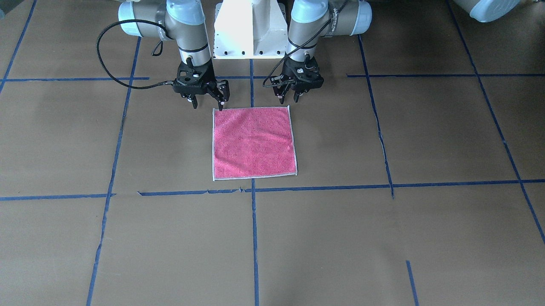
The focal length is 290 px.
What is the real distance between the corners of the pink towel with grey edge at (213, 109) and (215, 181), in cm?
24.0
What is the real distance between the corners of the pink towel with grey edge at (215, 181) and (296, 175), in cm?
23.5
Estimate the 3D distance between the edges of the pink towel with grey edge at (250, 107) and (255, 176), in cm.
23.3
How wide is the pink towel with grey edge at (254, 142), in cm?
24.5
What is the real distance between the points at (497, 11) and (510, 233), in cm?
59.2
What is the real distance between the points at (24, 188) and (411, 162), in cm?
110.9
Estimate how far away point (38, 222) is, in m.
0.777
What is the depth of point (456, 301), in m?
0.738
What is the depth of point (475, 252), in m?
0.788
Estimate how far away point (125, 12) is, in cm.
66.3
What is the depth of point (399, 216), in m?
0.817
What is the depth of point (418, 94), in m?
1.003
